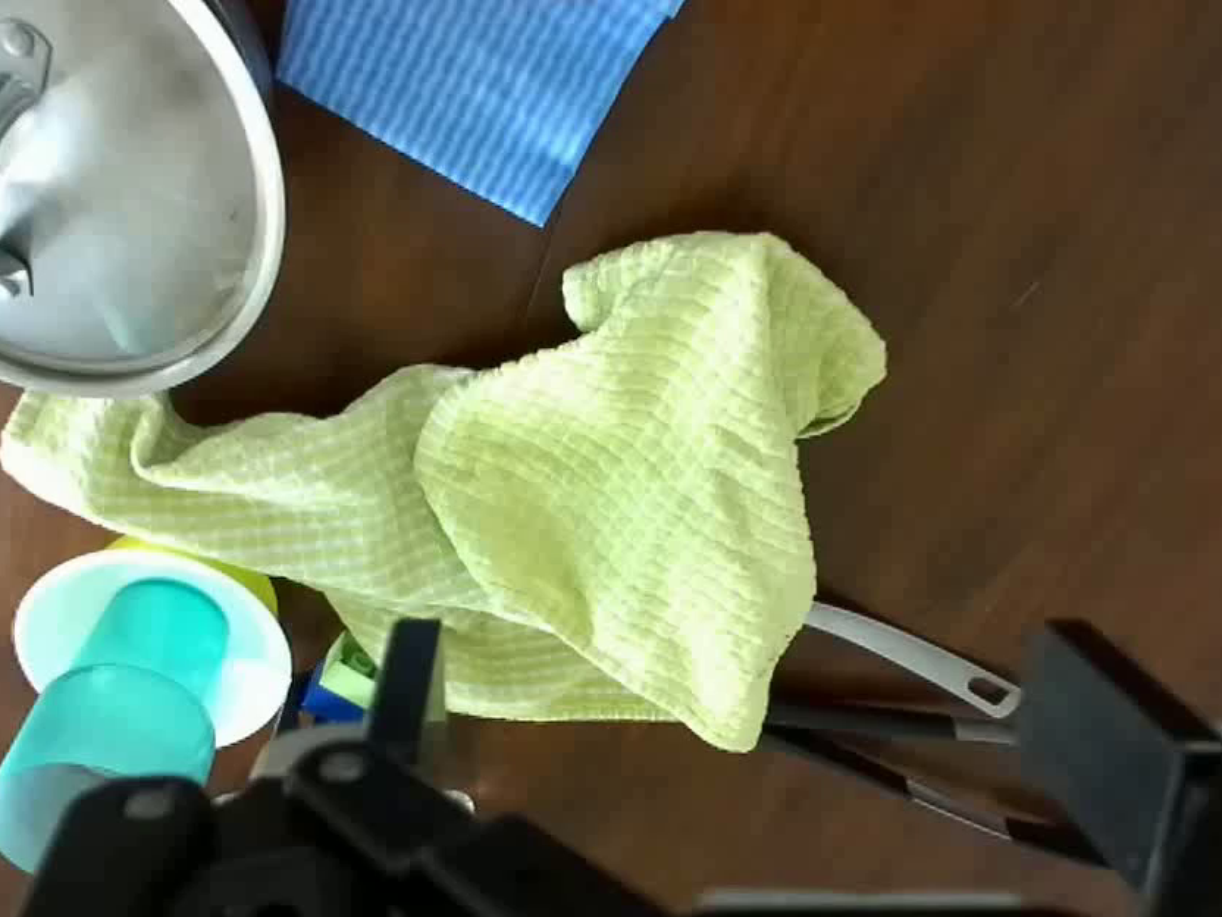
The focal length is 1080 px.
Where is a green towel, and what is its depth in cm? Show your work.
Pixel: (544, 501)
Opposite edges: (25, 395), (803, 499)
Size in pixels = sqrt((803 - 25)**2 + (499 - 395)**2) = 785 px
True size ~ 36.5 cm
Depth = focal length * true size / size in pixels = 1080 * 36.5 / 785 = 50.2 cm
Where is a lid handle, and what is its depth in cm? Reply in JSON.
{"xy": [21, 53], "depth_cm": 36.3}
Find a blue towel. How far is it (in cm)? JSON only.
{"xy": [478, 83], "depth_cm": 44.8}
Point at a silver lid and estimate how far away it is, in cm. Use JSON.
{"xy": [21, 152], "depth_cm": 39.7}
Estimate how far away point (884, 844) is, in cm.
72.2
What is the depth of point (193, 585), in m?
0.565
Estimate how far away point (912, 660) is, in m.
0.613
